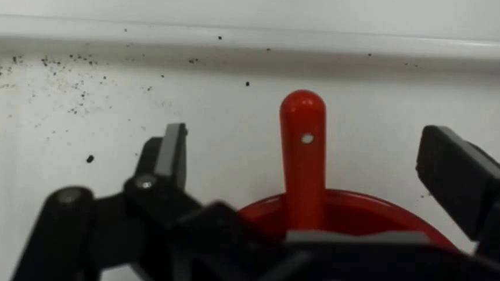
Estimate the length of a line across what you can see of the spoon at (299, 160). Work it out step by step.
Physical size ≈ 1.7 cm
Edge pixels: (283, 160), (326, 160)
Size in pixels = 326 − 283 = 43 px
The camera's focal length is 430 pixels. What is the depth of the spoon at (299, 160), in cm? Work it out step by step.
Distance = focal length × physical size ÷ size in pixels = 430 × 1.7 ÷ 43 = 17.0 cm
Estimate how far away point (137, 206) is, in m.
0.107
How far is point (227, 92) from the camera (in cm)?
24.9
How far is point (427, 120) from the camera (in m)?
0.252
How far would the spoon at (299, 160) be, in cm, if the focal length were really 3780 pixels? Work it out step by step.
Distance = focal length × physical size ÷ size in pixels = 3780 × 1.7 ÷ 43 = 149.4 cm
